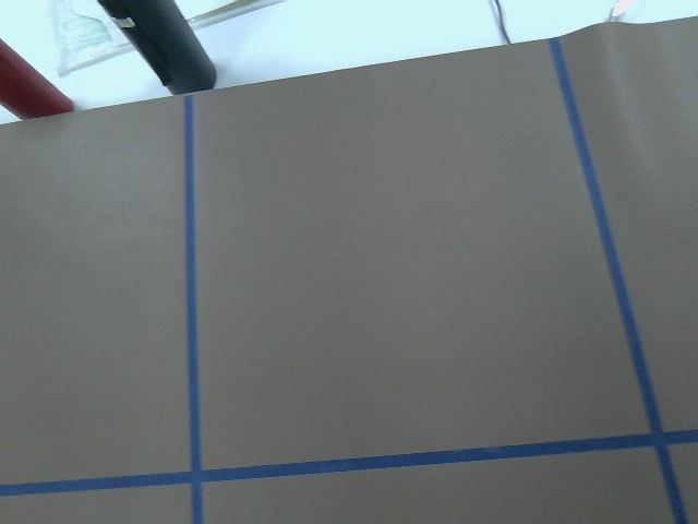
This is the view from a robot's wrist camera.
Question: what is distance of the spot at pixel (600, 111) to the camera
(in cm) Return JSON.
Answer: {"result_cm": 49.8}

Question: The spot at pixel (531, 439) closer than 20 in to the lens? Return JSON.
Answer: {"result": true}

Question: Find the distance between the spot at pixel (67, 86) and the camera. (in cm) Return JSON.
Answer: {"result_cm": 59.7}

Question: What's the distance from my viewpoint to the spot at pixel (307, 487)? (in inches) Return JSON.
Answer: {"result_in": 17.0}

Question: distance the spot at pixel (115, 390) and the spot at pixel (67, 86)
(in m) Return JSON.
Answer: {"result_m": 0.368}

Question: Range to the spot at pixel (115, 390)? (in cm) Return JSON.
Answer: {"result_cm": 47.5}

